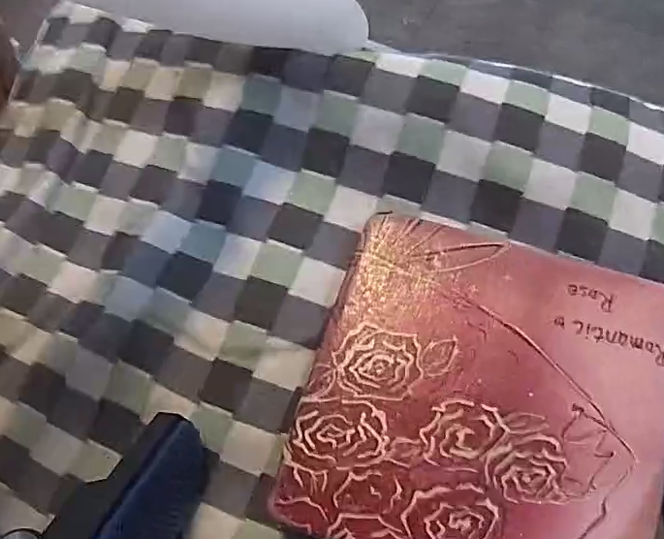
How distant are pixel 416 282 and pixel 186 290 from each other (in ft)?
0.161

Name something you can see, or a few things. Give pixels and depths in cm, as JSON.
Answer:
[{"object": "checked cloth", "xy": [201, 227], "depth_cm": 13.3}]

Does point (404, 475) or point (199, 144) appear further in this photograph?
point (199, 144)

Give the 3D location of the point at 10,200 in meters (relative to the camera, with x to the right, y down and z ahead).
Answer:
(-0.084, -0.017, 0.138)

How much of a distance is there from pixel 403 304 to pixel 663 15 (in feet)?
3.349

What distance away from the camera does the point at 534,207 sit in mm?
123

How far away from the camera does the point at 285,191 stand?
133 mm

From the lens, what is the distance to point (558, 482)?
0.307 feet

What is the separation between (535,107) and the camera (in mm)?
130

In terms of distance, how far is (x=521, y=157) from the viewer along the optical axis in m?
0.126

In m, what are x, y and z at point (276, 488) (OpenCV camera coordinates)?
(-0.011, 0.039, 0.102)

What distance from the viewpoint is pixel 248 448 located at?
0.110 meters

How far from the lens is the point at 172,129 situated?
14.3 centimetres

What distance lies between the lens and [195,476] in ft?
0.347

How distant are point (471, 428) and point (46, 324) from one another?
0.315 ft

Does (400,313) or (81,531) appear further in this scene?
(400,313)

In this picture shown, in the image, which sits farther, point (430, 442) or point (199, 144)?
point (199, 144)
